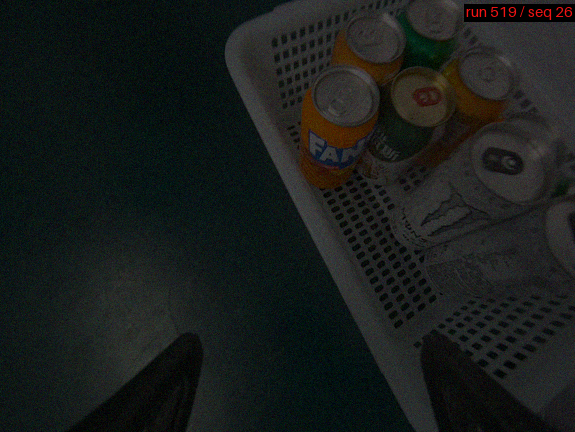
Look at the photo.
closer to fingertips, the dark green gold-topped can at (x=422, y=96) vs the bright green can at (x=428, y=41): dark green gold-topped can
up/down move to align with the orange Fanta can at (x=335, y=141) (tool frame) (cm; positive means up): +5
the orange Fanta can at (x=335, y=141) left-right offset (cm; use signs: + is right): +2
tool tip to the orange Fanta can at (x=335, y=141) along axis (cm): 14
